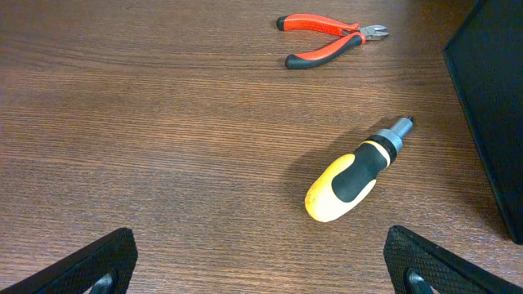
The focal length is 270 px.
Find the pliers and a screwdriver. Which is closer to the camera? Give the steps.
Pliers: pixel (355, 33), depth ≈ 25.4 cm
Screwdriver: pixel (346, 182), depth ≈ 16.5 cm
Depths: 16.5 < 25.4
Answer: screwdriver
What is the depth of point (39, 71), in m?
0.262
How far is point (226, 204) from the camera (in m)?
0.192
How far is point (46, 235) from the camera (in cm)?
18.5
